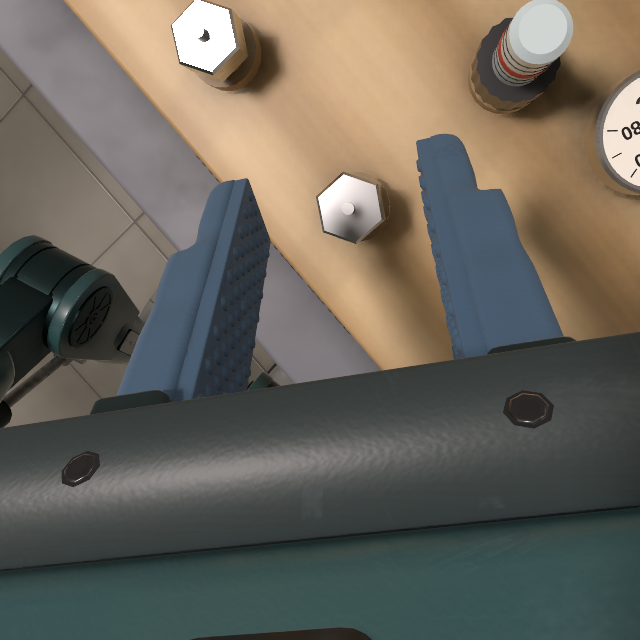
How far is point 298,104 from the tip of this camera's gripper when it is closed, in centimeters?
8.8

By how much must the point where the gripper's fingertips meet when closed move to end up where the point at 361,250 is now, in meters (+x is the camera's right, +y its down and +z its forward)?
(0.012, 0.005, 0.080)

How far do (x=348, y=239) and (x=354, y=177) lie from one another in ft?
0.069

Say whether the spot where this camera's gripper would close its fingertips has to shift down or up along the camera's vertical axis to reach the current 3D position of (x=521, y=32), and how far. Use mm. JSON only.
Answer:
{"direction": "up", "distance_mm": 42}

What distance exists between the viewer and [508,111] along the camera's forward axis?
205 mm

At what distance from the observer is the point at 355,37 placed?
21.4cm

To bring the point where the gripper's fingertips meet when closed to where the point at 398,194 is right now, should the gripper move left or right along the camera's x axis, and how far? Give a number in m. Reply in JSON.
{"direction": "right", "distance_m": 0.025}

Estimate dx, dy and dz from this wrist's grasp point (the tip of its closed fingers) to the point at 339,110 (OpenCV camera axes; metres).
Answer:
(0.003, -0.046, 0.070)

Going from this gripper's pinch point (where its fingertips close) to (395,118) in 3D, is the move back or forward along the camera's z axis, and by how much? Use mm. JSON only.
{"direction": "forward", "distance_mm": 68}

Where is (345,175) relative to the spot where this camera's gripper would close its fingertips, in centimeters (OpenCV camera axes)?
(0.4, -1.7, 4.9)

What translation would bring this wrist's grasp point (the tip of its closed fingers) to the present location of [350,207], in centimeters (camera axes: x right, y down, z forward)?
(0.5, -0.5, 4.5)

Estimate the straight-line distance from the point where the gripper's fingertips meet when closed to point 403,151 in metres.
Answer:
0.081

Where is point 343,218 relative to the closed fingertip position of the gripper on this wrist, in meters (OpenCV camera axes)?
(0.003, -0.003, 0.052)

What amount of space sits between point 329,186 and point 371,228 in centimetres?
2.0

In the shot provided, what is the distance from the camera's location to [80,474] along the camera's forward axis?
0.220ft

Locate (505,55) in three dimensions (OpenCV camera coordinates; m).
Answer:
(0.052, -0.074, 0.164)

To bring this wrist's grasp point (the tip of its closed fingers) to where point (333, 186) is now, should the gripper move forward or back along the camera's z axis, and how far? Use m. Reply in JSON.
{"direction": "forward", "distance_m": 0.050}

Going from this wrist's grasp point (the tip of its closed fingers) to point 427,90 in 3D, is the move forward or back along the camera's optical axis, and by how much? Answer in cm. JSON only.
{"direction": "forward", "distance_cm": 6.4}

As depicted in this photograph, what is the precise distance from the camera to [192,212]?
245 millimetres

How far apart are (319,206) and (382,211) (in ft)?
0.071
